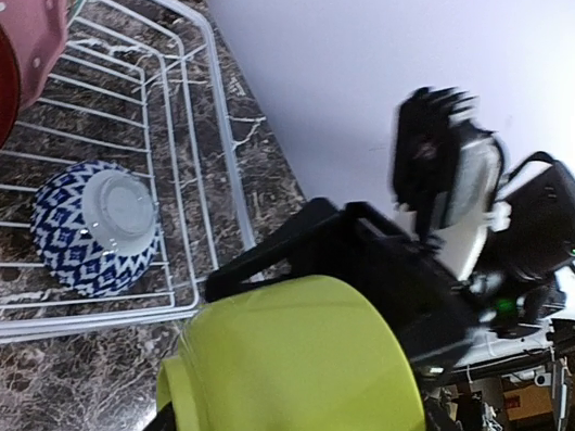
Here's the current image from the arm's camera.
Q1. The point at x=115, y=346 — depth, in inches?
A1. Roughly 11.4 inches from the viewpoint.

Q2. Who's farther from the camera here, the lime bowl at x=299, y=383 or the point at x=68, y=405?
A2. The point at x=68, y=405 is the more distant one.

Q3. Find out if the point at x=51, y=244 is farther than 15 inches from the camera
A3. no

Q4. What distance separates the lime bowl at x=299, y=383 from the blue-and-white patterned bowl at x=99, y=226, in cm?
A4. About 21.1 centimetres.

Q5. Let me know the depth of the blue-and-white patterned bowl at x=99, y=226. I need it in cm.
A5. About 23.7 centimetres.

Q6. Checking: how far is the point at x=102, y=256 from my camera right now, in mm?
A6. Looks like 240 millimetres.

